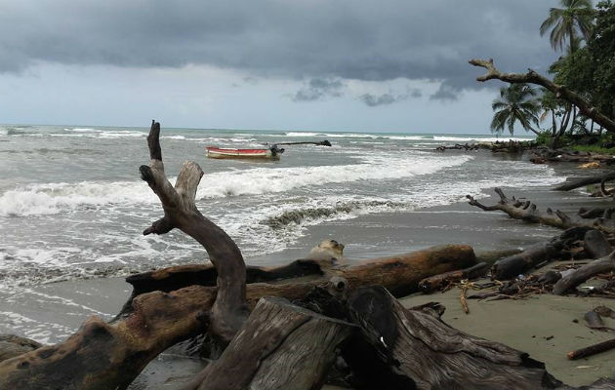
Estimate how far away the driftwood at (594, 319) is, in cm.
386.3
